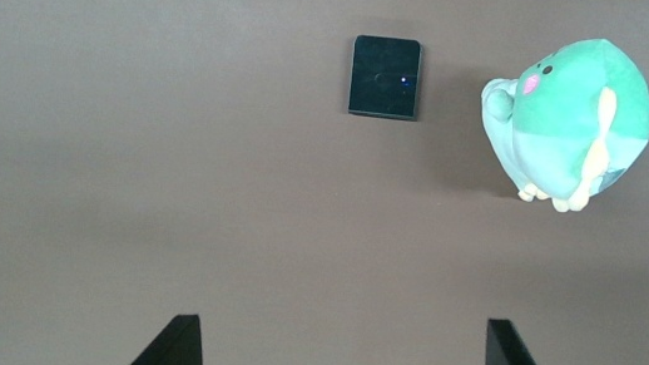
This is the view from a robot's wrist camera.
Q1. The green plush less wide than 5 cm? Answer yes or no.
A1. no

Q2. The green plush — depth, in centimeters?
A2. 35.6 cm

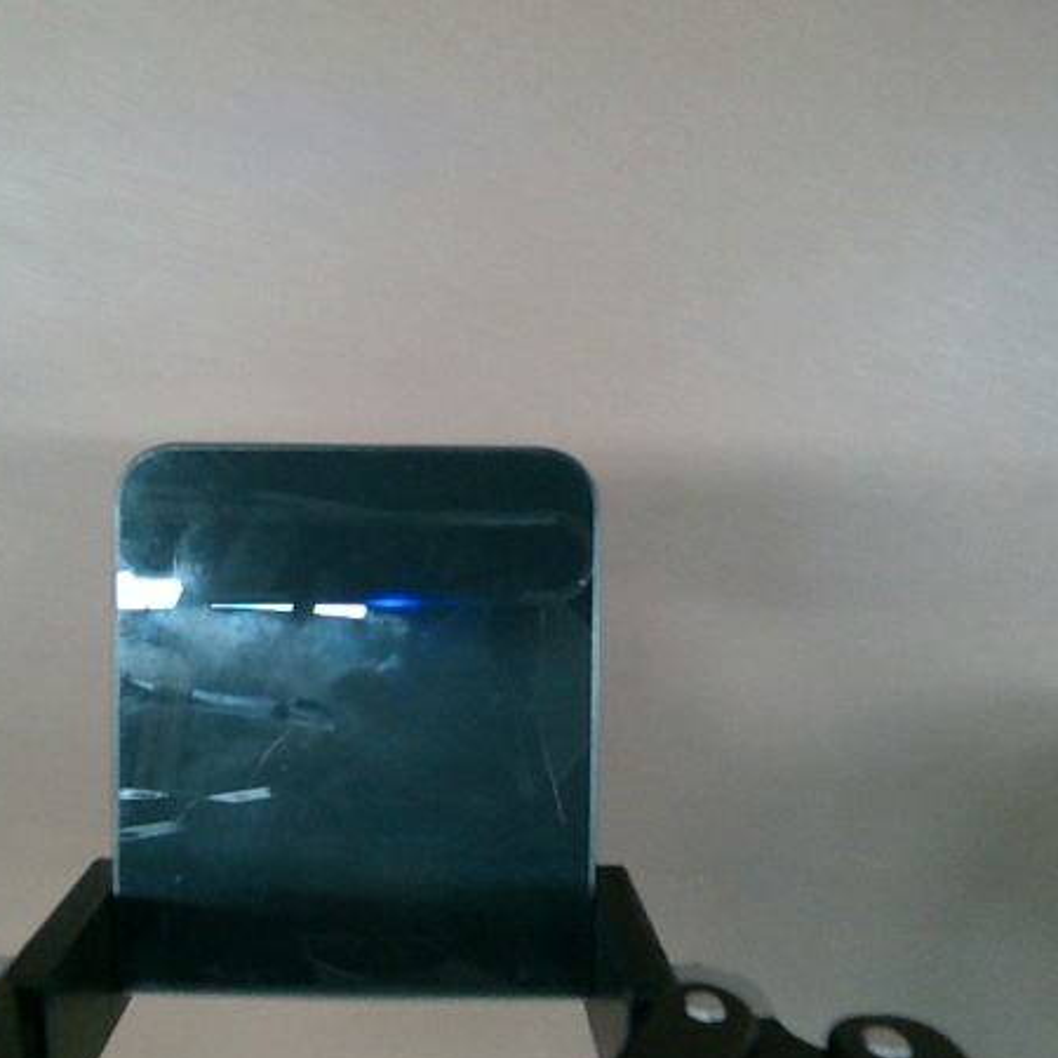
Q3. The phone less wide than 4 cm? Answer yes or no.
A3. no

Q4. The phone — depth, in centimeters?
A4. 14.2 cm

